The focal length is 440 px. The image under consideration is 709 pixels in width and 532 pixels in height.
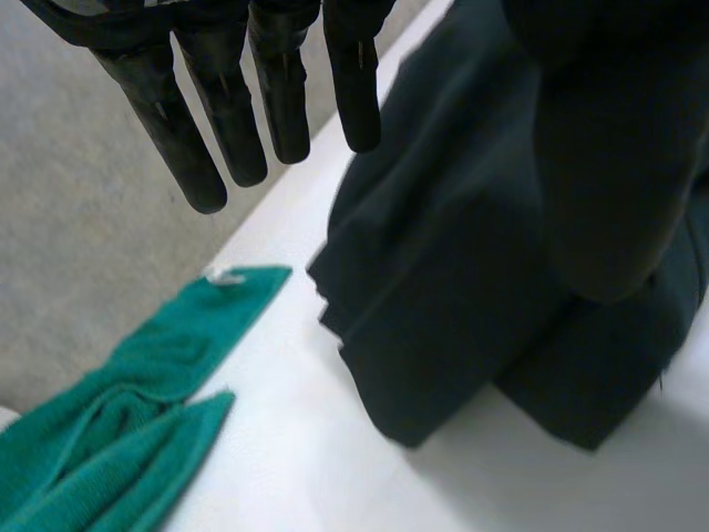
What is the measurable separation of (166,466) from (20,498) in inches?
4.47

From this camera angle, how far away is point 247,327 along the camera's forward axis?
0.387 meters

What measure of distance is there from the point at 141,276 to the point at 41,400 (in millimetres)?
220

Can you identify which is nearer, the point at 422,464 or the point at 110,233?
the point at 422,464

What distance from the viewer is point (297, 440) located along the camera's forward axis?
0.250 meters

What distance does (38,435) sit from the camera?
0.342 m

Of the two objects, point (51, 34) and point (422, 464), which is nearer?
point (422, 464)

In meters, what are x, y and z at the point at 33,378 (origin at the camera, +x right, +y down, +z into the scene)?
(-0.446, 0.151, 0.597)

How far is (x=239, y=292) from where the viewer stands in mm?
411

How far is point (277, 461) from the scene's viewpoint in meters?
0.250

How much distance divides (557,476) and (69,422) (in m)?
0.367

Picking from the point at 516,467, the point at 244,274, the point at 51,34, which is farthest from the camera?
the point at 51,34

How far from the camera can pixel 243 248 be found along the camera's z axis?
57.4cm

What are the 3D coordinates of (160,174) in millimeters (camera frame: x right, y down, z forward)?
(-276, -135, 612)

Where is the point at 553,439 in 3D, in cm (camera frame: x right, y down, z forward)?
(7.1, 6.1, 15.6)

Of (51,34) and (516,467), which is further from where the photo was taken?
(51,34)

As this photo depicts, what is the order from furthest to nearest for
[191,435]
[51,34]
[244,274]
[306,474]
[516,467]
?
1. [51,34]
2. [244,274]
3. [191,435]
4. [306,474]
5. [516,467]

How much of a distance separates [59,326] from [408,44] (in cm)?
64.7

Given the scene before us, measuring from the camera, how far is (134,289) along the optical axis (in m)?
0.628

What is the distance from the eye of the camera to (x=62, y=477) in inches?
12.65

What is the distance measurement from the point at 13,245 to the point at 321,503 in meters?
0.566

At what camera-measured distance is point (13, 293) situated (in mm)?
566

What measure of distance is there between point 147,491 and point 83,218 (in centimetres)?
42.4
